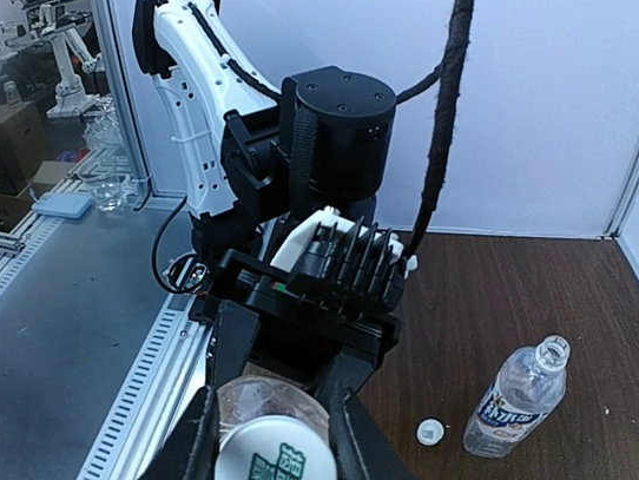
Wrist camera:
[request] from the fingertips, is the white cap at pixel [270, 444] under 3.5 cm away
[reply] Yep.
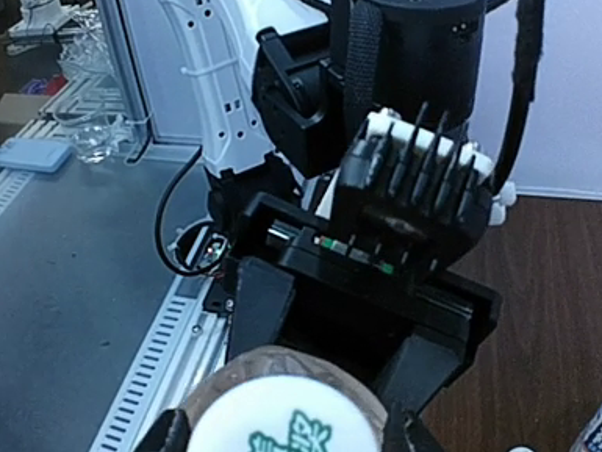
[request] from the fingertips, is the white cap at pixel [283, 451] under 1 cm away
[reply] Nope.
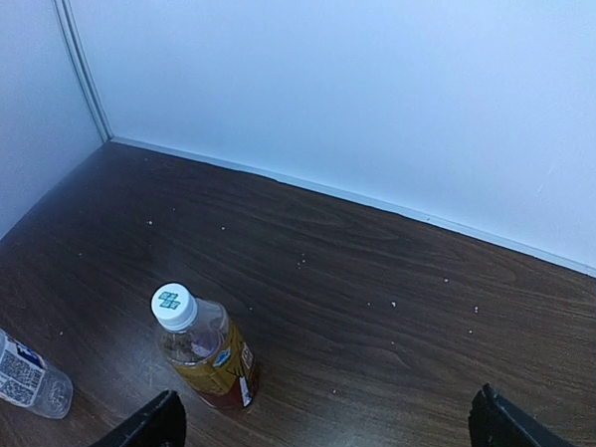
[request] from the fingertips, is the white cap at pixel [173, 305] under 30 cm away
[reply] Yep.
